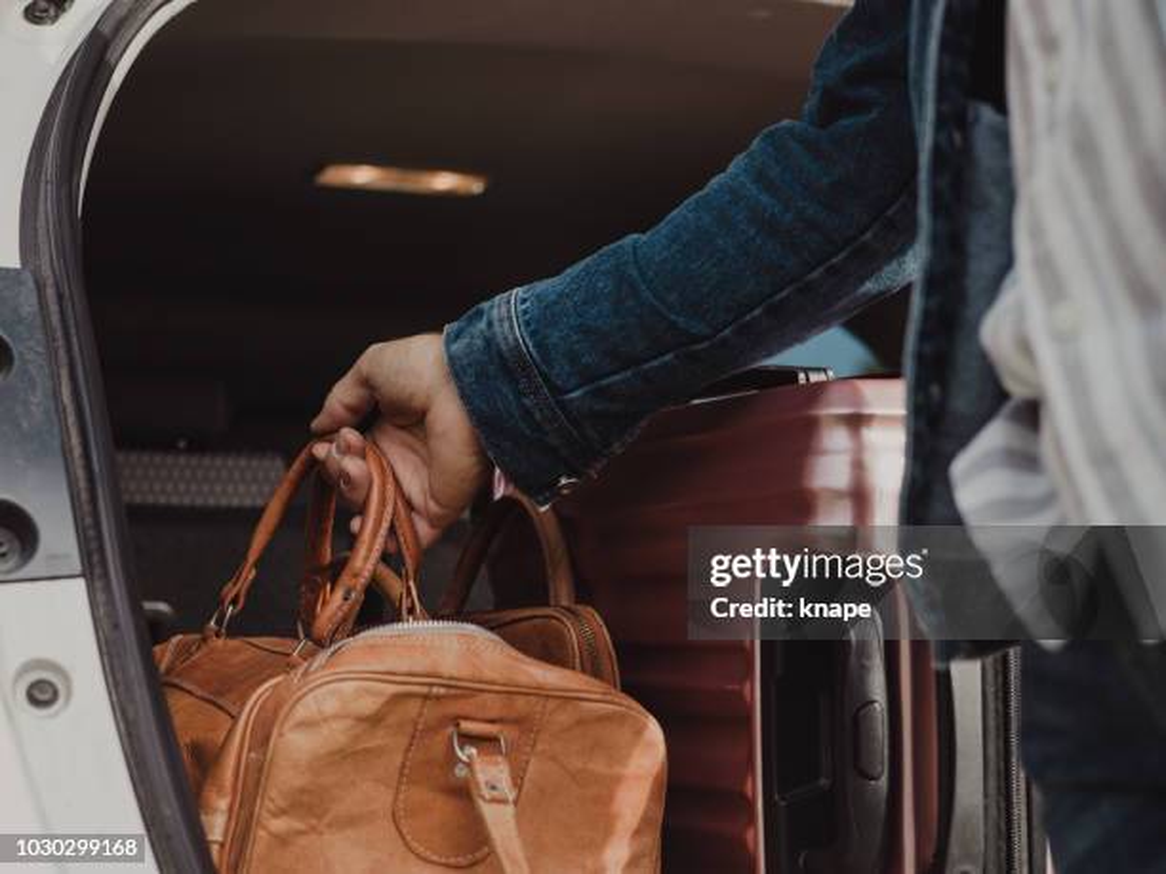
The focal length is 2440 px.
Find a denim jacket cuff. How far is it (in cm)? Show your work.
Pixel: (513, 402)
Edge pixels: (469, 311), (559, 494)
Apparent size = √((559 - 469)² + (494 - 311)²) = 204 px
Real size ≈ 11.5 cm
Distance from the camera = focal length × real size / apparent size = 2440 × 11.5 / 204 = 137.5 cm
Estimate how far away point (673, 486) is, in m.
1.51
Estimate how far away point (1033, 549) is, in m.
1.01
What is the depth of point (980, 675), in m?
1.42
